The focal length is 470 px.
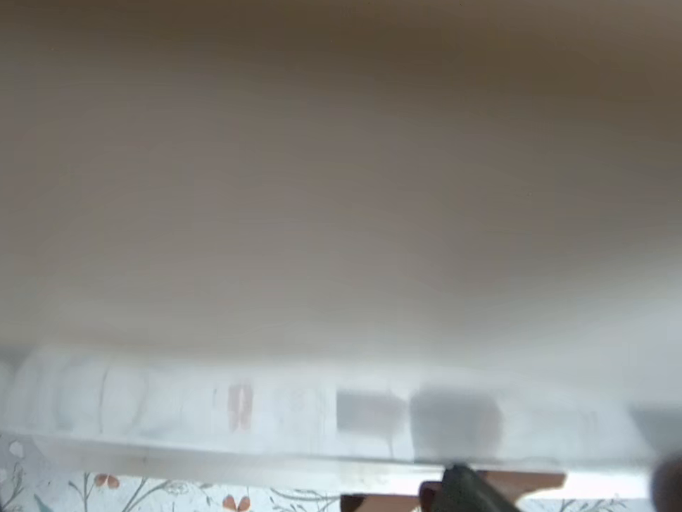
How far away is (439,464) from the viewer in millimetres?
177

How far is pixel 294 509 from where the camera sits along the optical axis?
23.1 centimetres

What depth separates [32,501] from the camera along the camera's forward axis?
0.20 meters

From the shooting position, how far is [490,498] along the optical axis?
0.295 feet

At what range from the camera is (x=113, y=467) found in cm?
19.5

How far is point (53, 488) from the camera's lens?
20.1 centimetres

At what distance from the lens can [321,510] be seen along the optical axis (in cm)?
23.5
